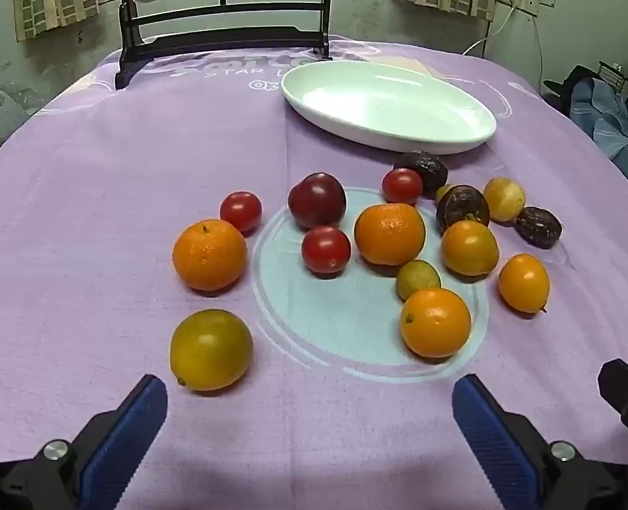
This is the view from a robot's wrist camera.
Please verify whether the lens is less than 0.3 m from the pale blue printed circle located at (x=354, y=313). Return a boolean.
true
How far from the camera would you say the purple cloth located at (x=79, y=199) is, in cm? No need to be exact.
approx. 26 cm
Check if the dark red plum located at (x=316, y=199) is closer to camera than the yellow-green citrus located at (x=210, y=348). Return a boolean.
false
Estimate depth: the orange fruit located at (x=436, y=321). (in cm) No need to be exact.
approx. 16 cm
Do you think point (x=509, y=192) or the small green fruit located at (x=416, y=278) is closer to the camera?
the small green fruit located at (x=416, y=278)
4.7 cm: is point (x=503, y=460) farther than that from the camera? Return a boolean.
true
